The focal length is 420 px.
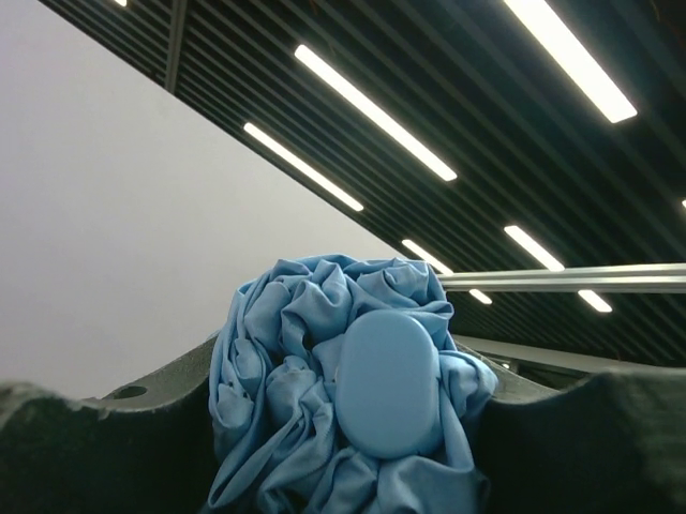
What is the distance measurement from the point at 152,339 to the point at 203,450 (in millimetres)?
724

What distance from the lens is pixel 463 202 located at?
255.8 cm

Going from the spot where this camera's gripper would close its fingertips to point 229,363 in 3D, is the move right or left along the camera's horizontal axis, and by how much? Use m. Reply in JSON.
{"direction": "left", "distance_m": 0.021}

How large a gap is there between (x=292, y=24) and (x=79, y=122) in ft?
5.039

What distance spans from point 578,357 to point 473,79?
101.57 inches

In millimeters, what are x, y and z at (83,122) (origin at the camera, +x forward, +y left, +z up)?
(693, 434, 228)

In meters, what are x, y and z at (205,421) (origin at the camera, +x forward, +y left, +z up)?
(0.073, 0.024, -0.028)

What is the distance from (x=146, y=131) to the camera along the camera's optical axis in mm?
736

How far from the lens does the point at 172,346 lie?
0.731 meters

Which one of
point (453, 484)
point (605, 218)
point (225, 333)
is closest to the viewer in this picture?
point (453, 484)

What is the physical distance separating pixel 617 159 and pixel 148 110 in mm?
1814

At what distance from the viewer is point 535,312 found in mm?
3282

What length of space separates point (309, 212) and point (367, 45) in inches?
50.68

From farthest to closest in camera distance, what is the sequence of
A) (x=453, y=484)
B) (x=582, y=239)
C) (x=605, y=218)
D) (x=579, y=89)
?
(x=582, y=239) → (x=605, y=218) → (x=579, y=89) → (x=453, y=484)

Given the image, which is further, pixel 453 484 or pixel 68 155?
pixel 68 155

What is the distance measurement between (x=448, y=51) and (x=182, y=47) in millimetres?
1645

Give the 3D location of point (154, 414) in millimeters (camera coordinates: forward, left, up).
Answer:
(52, 24, -19)

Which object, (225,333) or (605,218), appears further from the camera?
(605,218)

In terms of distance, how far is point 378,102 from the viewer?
2.140 m

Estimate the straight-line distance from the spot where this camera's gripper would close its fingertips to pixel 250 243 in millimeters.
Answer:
679

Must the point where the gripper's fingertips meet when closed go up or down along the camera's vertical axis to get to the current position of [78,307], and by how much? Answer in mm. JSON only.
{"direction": "down", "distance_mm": 60}

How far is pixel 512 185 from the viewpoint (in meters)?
2.219

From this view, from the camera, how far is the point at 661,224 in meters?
1.951

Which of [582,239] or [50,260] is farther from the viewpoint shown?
[582,239]

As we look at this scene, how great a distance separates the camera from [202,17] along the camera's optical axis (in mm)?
2174

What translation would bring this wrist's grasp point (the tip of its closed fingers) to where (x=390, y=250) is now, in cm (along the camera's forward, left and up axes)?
(80.2, -10.8, 3.9)

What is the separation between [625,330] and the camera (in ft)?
9.607
